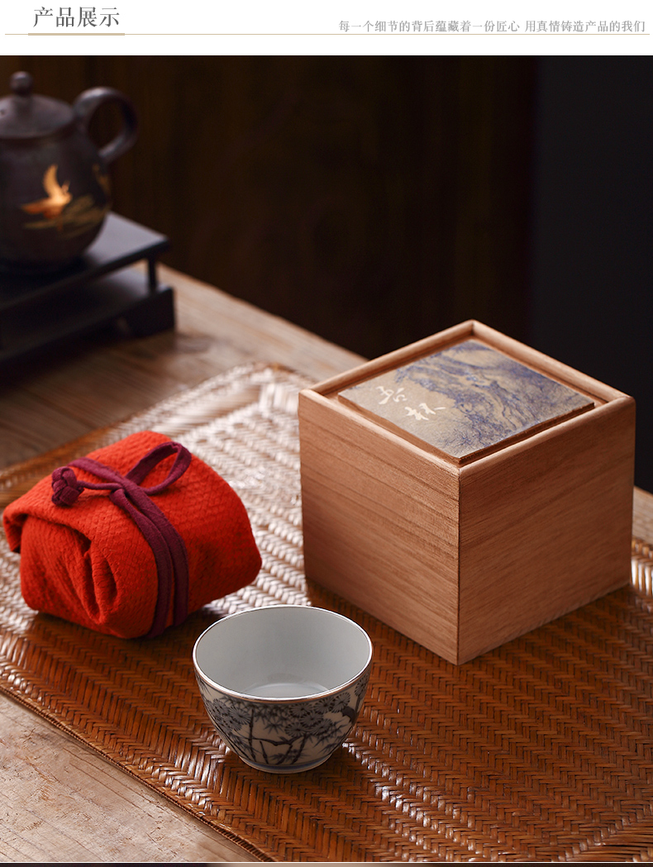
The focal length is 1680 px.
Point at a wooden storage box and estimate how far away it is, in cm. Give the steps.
Position in the image: (465, 493)
Edge pixels: (302, 478), (630, 498)
Size in the image = sqrt((630 - 302)**2 + (498 - 478)**2) = 329 px
Physical size ~ 15.1 cm
Distance = focal length * physical size / size in the image = 1680 * 15.1 / 329 = 77.1 cm
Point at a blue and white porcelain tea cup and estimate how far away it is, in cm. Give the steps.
Position in the image: (283, 683)
Edge pixels: (199, 688), (368, 676)
Size in the image = sqrt((368 - 199)**2 + (688 - 676)**2) = 169 px
Physical size ~ 7.3 cm
Distance = focal length * physical size / size in the image = 1680 * 7.3 / 169 = 72.6 cm
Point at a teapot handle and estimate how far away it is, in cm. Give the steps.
Position in the image: (127, 119)
Edge pixels: (90, 88), (128, 149)
Size in the image = sqrt((128 - 90)**2 + (149 - 88)**2) = 72 px
Physical size ~ 4.4 cm
Distance = focal length * physical size / size in the image = 1680 * 4.4 / 72 = 102.7 cm
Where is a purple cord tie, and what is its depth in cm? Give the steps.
Position in the image: (142, 519)
Edge pixels: (92, 459), (188, 613)
Size in the image = sqrt((188 - 92)**2 + (613 - 459)**2) = 181 px
Physical size ~ 8.3 cm
Distance = focal length * physical size / size in the image = 1680 * 8.3 / 181 = 77.0 cm
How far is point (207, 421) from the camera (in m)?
0.97
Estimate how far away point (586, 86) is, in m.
1.36
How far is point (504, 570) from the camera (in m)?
0.76
